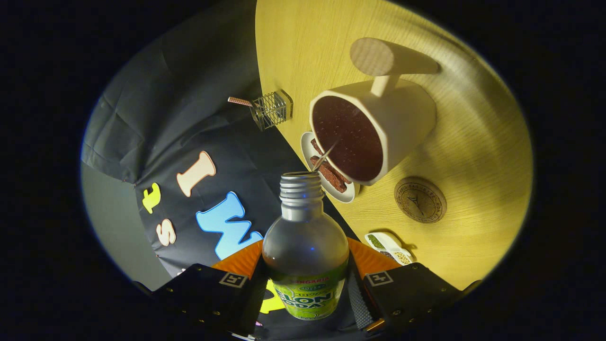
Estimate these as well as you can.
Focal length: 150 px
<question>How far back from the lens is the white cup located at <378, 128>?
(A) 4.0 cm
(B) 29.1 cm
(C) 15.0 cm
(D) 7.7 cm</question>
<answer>D</answer>
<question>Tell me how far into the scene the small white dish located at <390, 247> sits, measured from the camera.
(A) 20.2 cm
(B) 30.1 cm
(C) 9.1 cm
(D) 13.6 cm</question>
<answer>B</answer>
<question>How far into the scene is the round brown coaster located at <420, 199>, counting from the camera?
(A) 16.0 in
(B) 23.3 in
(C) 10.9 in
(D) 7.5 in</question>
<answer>D</answer>
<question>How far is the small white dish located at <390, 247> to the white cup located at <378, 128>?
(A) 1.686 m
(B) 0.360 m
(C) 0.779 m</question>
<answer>B</answer>
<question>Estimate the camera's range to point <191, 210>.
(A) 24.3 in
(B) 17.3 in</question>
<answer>A</answer>
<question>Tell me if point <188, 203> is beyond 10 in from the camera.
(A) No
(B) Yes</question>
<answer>B</answer>
